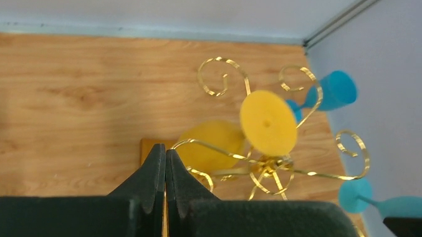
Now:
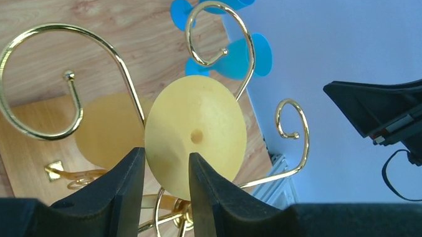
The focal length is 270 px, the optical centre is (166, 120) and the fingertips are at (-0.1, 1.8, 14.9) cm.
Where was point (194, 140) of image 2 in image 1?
[264, 125]
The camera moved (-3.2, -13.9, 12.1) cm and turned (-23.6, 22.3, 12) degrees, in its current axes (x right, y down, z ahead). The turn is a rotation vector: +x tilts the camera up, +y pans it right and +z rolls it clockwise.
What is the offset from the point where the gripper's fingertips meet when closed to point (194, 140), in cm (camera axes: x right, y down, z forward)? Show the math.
Same point in image 1: (264, 125)
Lens distortion: small
With the camera's turn undone = (264, 125) rotated by (23.6, -22.3, -12) degrees = (145, 0)
Parallax in y = 0 - 140 = -140 px
Pixels from centre = 0 - 120 = -120 px
Depth = (focal length * move down - pixels from centre * move ahead) / parallax = (270 * (-13.9) - (-120) * 12.1) / (-140) = (-3753 - (-1452)) / (-140) = -2301 / (-140) = 16.4 cm
Right of the camera = (x - centre x) * depth / focal length = (194 - 166) * 16.4 / 270 = 1.7 cm
Down from the camera = (y - centre y) * depth / focal length = (140 - 120) * 16.4 / 270 = 1.2 cm
From the fingertips = (right, down, depth) - fingertips = (1.7, 1.2, 16.4) - (-0.1, 1.8, 14.9) = (1.8, -0.6, 1.5) cm
Would the fingertips close on that exact spot? maybe
